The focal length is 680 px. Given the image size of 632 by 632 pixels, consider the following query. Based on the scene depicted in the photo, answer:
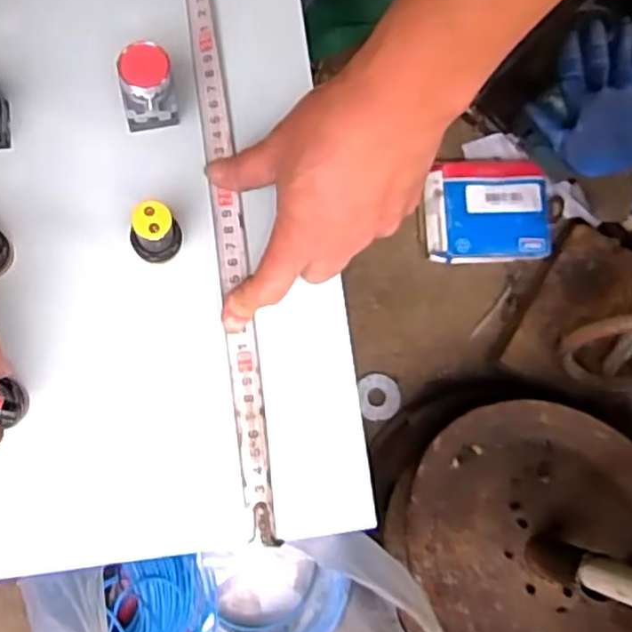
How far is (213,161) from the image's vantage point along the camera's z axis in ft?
1.322

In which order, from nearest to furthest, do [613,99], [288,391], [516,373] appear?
[288,391], [613,99], [516,373]

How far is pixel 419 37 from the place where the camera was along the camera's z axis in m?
0.292

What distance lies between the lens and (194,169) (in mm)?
405

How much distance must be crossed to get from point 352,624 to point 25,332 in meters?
0.536

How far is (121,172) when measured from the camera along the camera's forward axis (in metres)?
0.400

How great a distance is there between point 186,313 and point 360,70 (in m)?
0.172

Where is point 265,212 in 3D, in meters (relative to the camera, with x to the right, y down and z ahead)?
(-0.032, -0.063, 0.405)

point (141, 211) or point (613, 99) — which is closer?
point (141, 211)

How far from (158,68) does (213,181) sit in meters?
0.075

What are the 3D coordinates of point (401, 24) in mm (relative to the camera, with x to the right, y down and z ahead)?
(36, -127, 297)

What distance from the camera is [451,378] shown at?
3.189ft

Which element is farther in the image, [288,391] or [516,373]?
[516,373]

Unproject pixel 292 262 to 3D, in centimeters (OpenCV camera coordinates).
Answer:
(-1.4, -2.9, 36.0)

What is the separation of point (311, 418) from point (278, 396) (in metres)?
0.023

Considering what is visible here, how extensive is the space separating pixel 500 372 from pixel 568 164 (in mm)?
282

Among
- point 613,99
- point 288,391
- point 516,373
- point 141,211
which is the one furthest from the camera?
point 516,373

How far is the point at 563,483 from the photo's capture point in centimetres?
85.4

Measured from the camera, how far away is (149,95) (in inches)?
14.40

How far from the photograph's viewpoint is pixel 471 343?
3.230 ft

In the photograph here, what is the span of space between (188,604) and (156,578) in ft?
0.186

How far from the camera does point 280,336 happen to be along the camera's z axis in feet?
1.321
